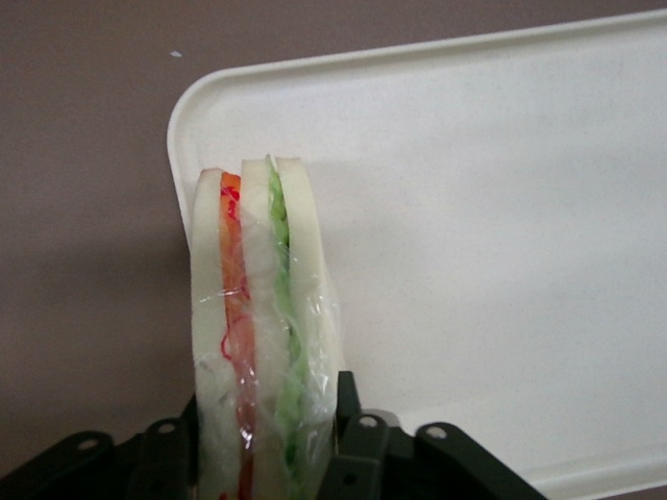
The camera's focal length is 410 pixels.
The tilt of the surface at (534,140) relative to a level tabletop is 1 degree.
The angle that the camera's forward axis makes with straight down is 10 degrees.
